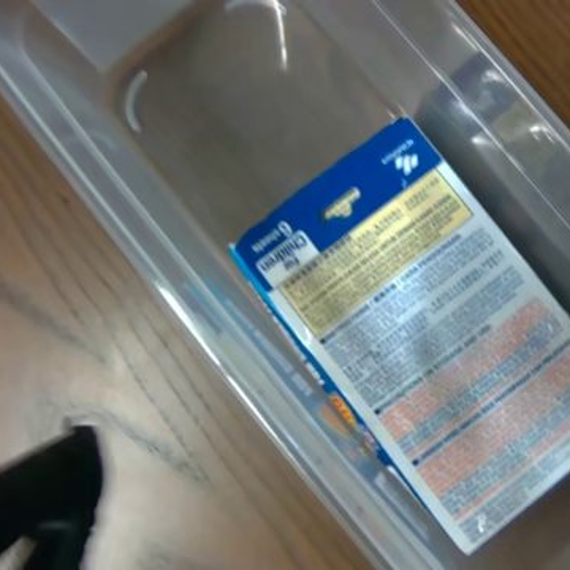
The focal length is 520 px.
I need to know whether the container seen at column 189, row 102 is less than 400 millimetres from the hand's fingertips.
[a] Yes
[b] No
a
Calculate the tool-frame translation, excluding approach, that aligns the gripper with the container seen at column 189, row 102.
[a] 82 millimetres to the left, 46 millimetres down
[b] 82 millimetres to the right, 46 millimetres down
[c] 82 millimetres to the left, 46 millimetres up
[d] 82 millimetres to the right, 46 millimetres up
c
